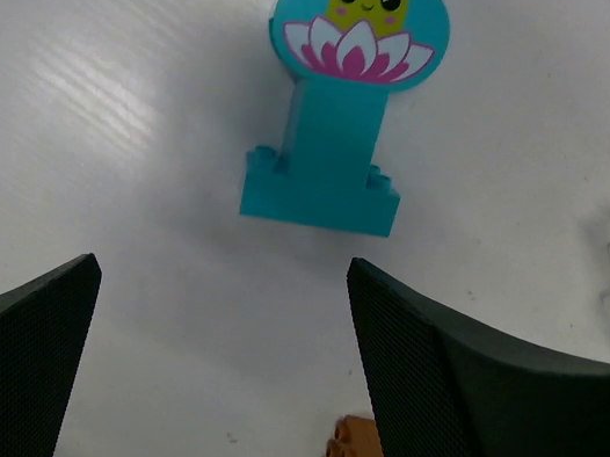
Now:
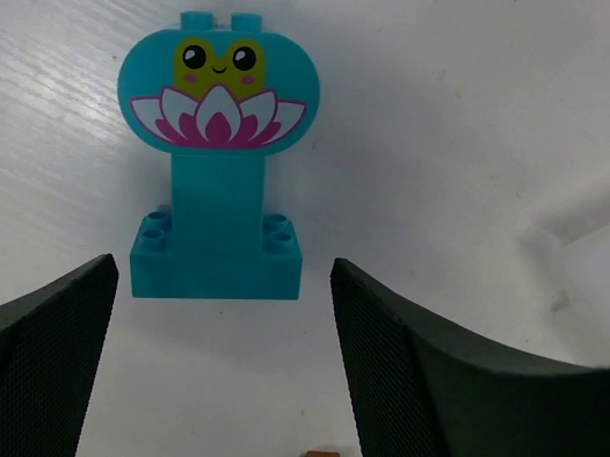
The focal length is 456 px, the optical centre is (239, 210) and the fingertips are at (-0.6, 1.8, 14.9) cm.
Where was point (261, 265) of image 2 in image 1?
[362, 198]
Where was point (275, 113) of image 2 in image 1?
[406, 54]
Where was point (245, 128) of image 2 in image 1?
[377, 64]
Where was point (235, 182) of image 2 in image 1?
[357, 114]
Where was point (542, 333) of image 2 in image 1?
[587, 320]
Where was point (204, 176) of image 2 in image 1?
[331, 105]
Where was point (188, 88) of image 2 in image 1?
[337, 20]
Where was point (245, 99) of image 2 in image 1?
[383, 37]
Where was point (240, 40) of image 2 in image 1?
out of view
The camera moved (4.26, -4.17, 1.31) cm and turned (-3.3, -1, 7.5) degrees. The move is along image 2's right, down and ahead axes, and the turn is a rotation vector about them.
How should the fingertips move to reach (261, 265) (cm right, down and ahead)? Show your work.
In image 1: (362, 198)
Lens distortion: small
Without the rotation = (362, 198) rotated by (3.3, 1, -7.5) degrees = (367, 155)
Parallax in y = 155 - 265 = -110 px
Pixels from centre = 155 - 210 = -55 px
Depth = (focal length * move down - pixels from centre * move ahead) / parallax = (456 * (-4.17) - (-55) * 1.31) / (-110) = (-1901.52 - (-72.05)) / (-110) = -1829.47 / (-110) = 16.6 cm
Right of the camera = (x - centre x) * depth / focal length = (261 - 239) * 16.6 / 456 = 0.8 cm
Down from the camera = (y - centre y) * depth / focal length = (265 - 210) * 16.6 / 456 = 2.0 cm
From the fingertips = (right, down, depth) - fingertips = (0.8, 2.0, 16.6) - (-0.6, 1.8, 14.9) = (1.4, 0.2, 1.7) cm
Between the fingers? maybe
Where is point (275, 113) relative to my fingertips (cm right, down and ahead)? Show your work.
In image 1: (406, 54)
Lens distortion: small
Without the rotation = (406, 54) rotated by (3.3, 1, -7.5) degrees = (395, 1)
Parallax in x = 395 - 275 = 120 px
Pixels from centre = 395 - 239 = 156 px
Depth = (focal length * move right - pixels from centre * move ahead) / parallax = (456 * 4.26 - 156 * 1.31) / 120 = (1942.56 - 204.36) / 120 = 1738.2 / 120 = 14.5 cm
Right of the camera = (x - centre x) * depth / focal length = (275 - 239) * 14.5 / 456 = 1.1 cm
Down from the camera = (y - centre y) * depth / focal length = (113 - 210) * 14.5 / 456 = -3.1 cm
From the fingertips = (right, down, depth) - fingertips = (1.1, -3.1, 14.5) - (-0.6, 1.8, 14.9) = (1.7, -4.9, -0.4) cm
Between the fingers? no
